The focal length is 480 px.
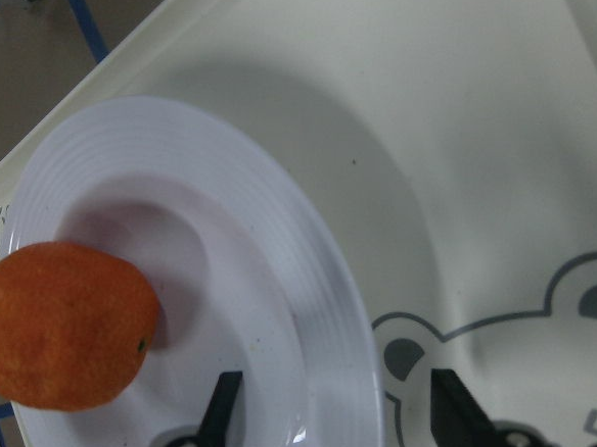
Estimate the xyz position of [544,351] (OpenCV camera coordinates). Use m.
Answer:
(0.078, 0.041, 0.151)

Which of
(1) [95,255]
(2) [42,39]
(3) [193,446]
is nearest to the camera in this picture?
(3) [193,446]

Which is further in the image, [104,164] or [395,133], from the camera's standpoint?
[104,164]

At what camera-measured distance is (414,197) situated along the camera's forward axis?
167mm

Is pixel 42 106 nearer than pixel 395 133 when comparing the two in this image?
No

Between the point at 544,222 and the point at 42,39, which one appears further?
the point at 42,39

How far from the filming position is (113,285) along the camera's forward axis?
0.213 metres

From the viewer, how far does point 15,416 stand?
0.322m

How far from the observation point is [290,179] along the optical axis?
18.2 cm

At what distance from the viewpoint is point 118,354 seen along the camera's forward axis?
0.684 ft

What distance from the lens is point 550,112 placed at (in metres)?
0.142

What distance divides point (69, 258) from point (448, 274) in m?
0.160

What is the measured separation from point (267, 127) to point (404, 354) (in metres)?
0.105

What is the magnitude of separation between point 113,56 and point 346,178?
131mm

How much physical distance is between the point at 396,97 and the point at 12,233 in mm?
207

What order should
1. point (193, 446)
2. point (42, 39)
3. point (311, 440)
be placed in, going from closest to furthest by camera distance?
1. point (193, 446)
2. point (311, 440)
3. point (42, 39)

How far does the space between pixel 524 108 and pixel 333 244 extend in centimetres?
7.8

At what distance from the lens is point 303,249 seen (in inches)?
7.01

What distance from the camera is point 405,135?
0.546 ft

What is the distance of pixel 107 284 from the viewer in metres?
0.211

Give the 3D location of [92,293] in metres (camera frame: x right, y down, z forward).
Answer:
(-0.088, 0.030, 0.203)

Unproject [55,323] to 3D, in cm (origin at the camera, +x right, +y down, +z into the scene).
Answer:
(-9.7, 4.0, 19.1)
